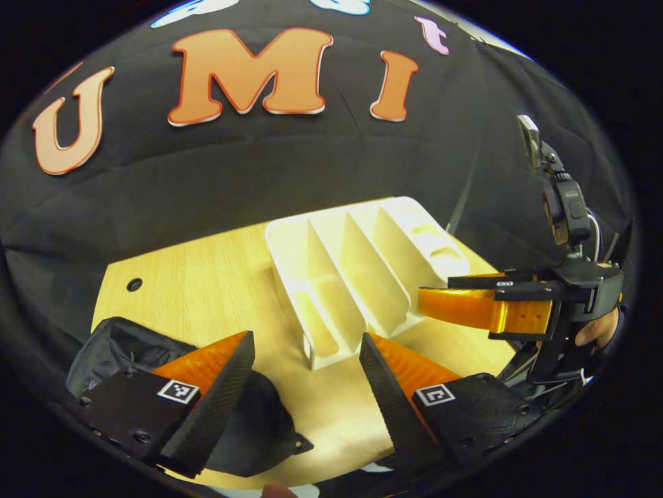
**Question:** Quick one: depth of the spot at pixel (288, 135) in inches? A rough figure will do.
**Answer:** That's 20 inches.

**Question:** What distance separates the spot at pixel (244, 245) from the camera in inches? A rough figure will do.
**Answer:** 24 inches, roughly.

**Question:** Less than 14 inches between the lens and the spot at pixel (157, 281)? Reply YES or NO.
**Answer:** NO

